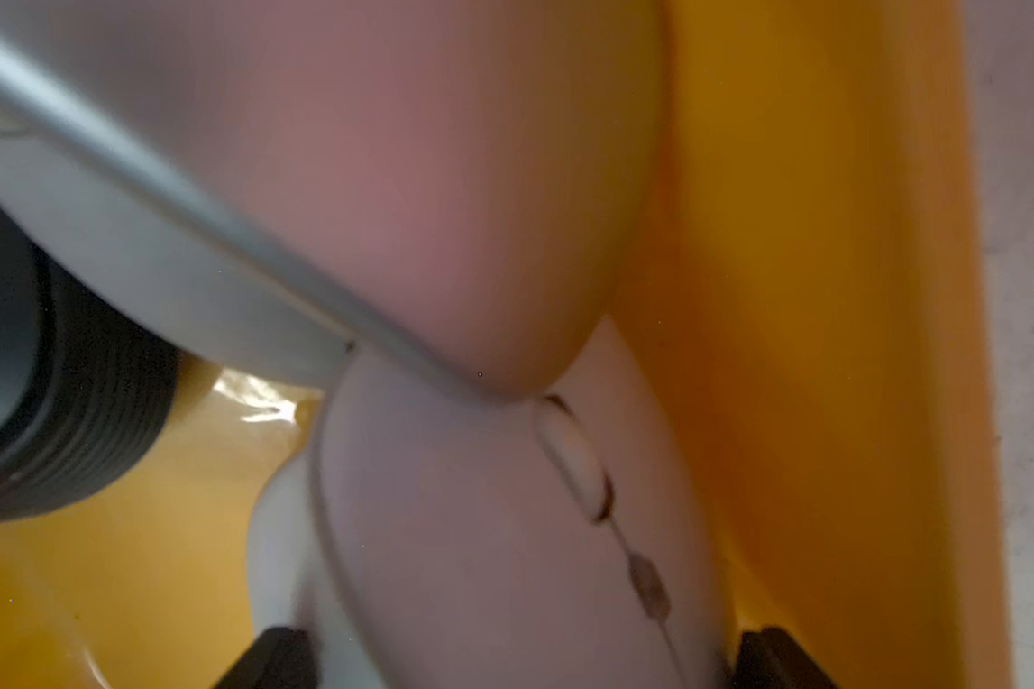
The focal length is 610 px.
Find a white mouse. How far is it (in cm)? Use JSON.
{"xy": [573, 626], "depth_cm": 7.2}
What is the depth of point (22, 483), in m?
0.098
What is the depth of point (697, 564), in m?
0.086
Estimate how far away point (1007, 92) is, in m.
0.114
